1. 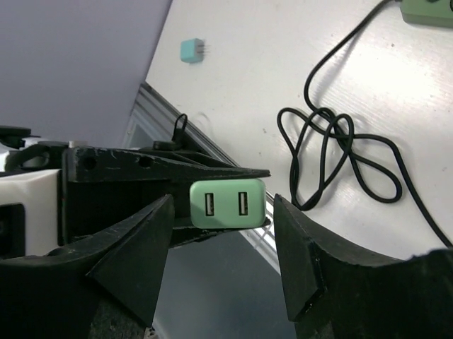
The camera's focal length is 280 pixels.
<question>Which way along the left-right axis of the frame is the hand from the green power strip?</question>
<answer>left</answer>
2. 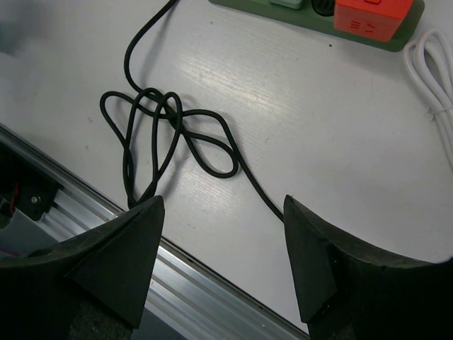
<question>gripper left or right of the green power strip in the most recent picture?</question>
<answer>left</answer>
